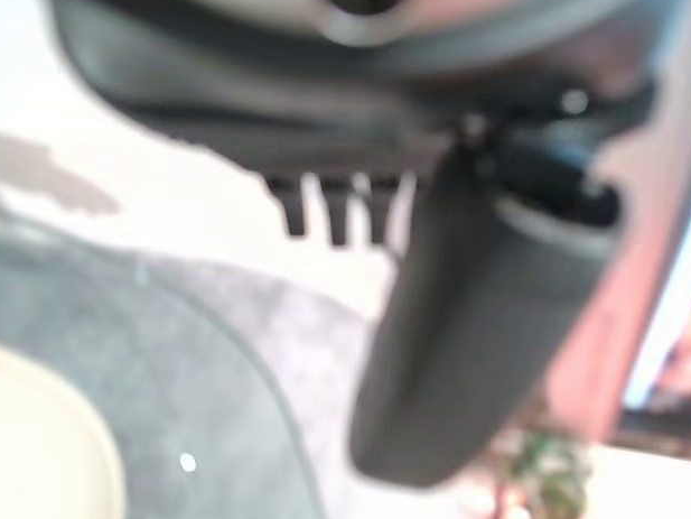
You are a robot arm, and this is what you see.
The distance from the camera to the spot at pixel <595, 277> is 1.7 inches.
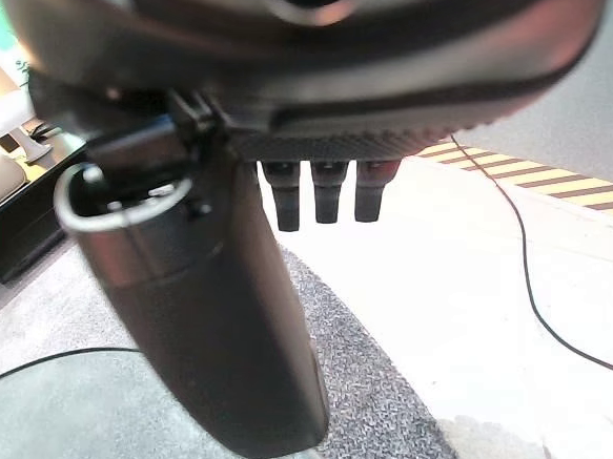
The distance from the camera to the spot at pixel <202, 164> is 2.1 inches.
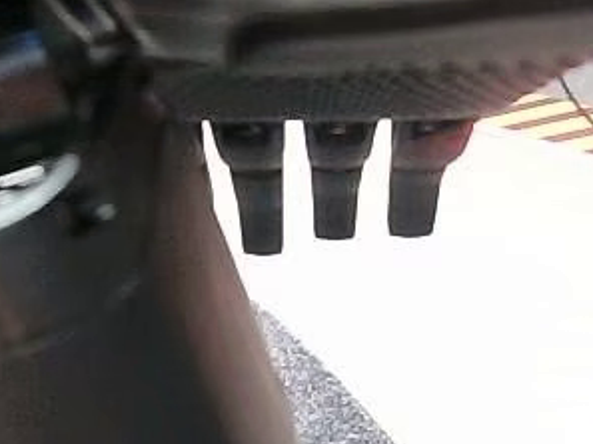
The distance from the camera to the spot at pixel <86, 85> is 2.0 inches.
